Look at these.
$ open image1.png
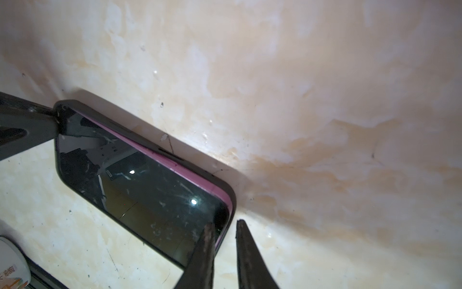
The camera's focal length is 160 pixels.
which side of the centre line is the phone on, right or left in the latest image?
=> left
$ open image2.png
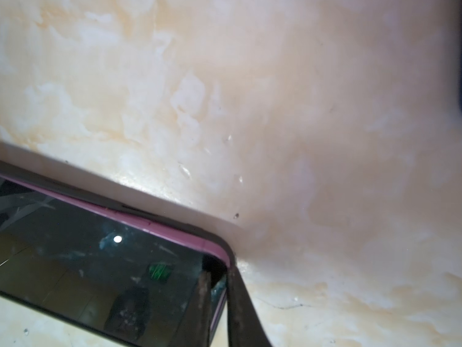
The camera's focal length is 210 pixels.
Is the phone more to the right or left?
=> left
